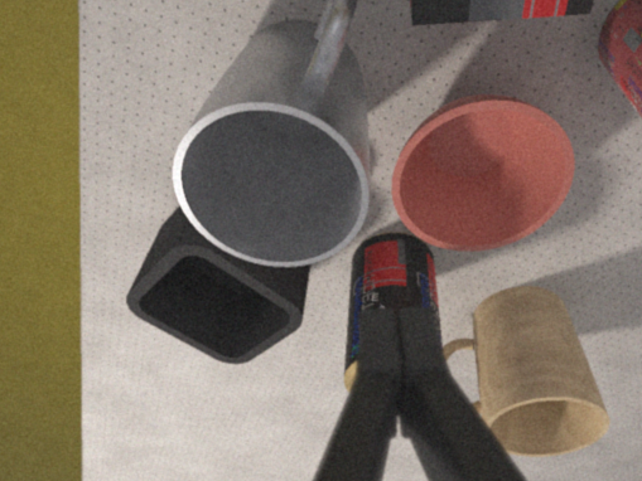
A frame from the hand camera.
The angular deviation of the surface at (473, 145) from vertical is 90 deg.
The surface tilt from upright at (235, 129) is 4 deg.
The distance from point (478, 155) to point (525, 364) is 0.153 m.
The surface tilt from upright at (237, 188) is 2 deg.
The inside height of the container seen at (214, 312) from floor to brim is 0.066 m.
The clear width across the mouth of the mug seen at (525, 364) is 0.080 m.
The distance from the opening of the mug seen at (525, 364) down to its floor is 0.104 m.
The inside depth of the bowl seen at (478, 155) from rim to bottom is 0.048 m.
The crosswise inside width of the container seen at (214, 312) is 0.079 m.
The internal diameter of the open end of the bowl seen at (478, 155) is 0.092 m.
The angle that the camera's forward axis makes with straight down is 41 deg.
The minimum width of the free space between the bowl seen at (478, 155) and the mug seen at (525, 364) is 0.094 m.
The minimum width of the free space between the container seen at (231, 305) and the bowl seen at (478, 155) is 0.091 m.
